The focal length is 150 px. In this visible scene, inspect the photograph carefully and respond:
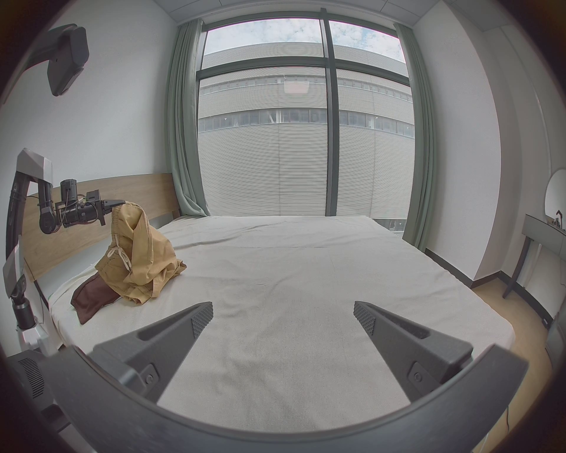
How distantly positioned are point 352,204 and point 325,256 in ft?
3.166

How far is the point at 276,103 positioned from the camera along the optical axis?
49.69 inches

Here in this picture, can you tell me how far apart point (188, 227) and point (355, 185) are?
1.567m

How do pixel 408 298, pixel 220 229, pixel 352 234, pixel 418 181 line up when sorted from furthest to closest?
pixel 418 181
pixel 220 229
pixel 352 234
pixel 408 298

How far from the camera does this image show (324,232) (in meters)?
1.020

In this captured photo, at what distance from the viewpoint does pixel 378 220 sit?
147.8cm

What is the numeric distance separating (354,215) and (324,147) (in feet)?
2.479

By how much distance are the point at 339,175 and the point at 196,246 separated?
132.2 centimetres

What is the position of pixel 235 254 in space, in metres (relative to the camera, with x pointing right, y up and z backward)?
(-0.233, -0.138, -0.732)

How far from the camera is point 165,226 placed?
112.4 centimetres

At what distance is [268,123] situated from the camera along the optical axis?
4.325 feet

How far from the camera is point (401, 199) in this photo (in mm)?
1392

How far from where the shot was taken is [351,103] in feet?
3.811

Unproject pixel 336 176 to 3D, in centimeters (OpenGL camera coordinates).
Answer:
(51.1, 47.7, -136.3)

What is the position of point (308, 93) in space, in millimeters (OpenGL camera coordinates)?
(265, 1345, -1233)

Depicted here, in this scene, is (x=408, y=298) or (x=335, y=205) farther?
(x=335, y=205)

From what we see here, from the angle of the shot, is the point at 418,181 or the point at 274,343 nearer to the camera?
the point at 274,343

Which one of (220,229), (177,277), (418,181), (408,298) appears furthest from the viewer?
(418,181)

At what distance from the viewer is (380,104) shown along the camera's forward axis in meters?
1.137

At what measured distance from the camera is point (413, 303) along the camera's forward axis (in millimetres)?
359

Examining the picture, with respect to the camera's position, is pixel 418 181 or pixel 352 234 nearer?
pixel 352 234

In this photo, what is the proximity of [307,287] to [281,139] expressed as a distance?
4.499 feet

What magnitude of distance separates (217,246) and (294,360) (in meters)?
0.691
